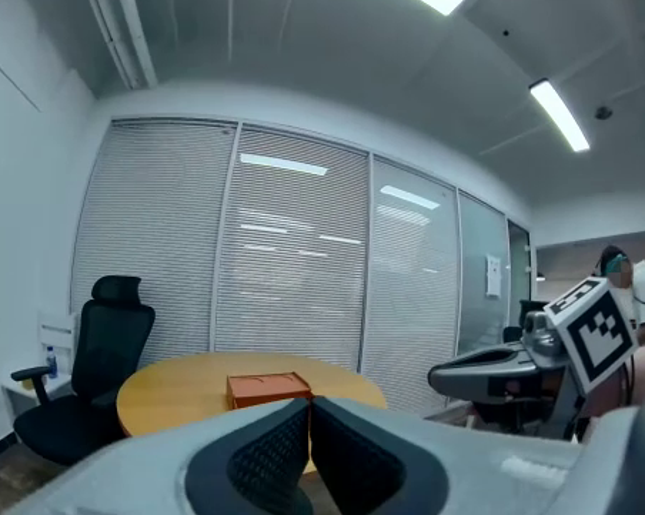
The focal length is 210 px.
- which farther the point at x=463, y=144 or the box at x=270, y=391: point at x=463, y=144
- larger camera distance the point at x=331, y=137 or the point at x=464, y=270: point at x=464, y=270
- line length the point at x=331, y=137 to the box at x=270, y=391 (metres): 1.85
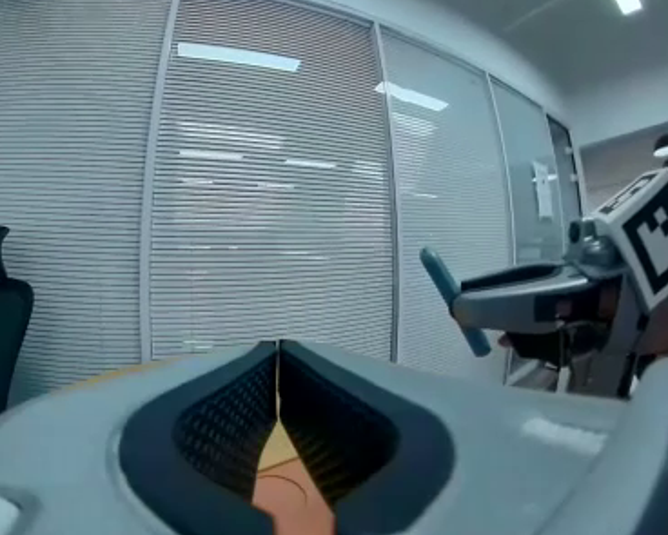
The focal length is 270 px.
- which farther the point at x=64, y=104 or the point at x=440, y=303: point at x=440, y=303
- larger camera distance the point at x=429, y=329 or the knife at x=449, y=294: point at x=429, y=329
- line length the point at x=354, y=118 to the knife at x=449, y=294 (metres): 1.21
